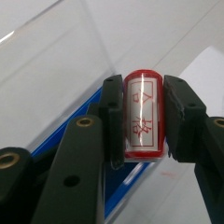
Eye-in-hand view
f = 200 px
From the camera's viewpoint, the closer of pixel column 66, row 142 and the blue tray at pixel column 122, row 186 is pixel column 66, row 142.
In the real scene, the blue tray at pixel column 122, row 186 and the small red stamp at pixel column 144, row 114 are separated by 0.085m, point to point.
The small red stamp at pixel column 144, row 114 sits 0.102m from the camera.
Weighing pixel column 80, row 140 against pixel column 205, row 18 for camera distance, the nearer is pixel column 80, row 140.
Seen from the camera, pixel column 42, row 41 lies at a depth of 0.251m.
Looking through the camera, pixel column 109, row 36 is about 0.249m away.
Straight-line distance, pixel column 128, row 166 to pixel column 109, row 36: 0.160m.
